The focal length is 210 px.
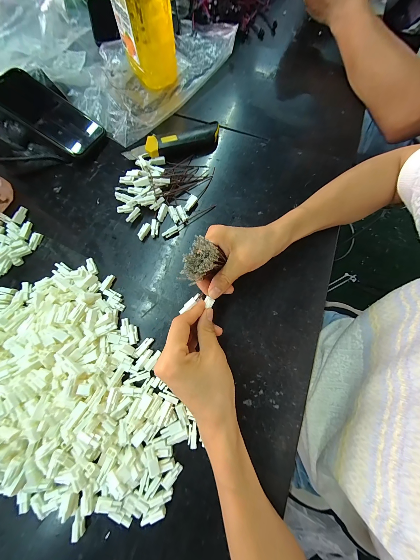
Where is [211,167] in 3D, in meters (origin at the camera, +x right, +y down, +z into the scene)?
(0.002, -0.185, 0.344)

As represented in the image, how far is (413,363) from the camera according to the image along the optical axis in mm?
197

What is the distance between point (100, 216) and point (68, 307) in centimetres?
14.5

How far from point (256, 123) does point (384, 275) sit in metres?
1.16

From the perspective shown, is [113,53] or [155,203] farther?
[113,53]

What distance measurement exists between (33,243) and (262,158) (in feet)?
1.24

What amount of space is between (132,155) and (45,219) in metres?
0.17

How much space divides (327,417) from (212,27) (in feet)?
2.38

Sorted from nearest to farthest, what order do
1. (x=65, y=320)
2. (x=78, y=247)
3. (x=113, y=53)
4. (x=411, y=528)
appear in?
(x=411, y=528)
(x=65, y=320)
(x=78, y=247)
(x=113, y=53)

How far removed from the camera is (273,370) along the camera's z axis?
264 millimetres

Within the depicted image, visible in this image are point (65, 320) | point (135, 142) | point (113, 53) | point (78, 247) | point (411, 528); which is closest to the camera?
point (411, 528)

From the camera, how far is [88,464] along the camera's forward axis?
0.22 m

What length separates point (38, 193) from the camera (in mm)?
330

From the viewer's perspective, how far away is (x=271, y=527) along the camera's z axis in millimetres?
193

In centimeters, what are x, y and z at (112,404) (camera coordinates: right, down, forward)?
(-10.7, 13.7, 23.0)

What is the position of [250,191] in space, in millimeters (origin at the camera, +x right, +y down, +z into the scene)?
(65, -142, 334)

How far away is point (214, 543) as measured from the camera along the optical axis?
0.732 feet

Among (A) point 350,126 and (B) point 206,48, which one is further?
(B) point 206,48

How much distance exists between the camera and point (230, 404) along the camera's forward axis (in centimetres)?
19.7

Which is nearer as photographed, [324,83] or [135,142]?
[135,142]

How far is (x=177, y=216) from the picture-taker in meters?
0.31

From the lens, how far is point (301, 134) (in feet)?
1.21

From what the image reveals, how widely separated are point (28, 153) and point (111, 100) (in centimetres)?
15.8
